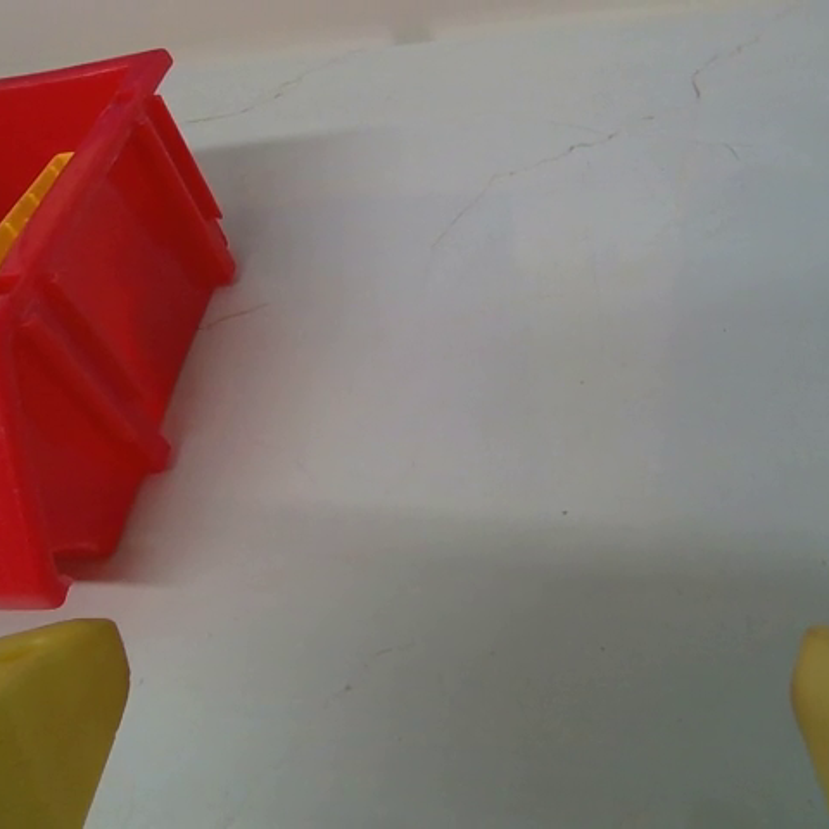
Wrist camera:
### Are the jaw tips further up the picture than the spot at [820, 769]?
yes

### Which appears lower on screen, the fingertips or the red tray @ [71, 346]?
the fingertips

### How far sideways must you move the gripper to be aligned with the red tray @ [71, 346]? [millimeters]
left 99 millimeters

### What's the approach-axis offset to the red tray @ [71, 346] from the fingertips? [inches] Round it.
approx. 4 inches

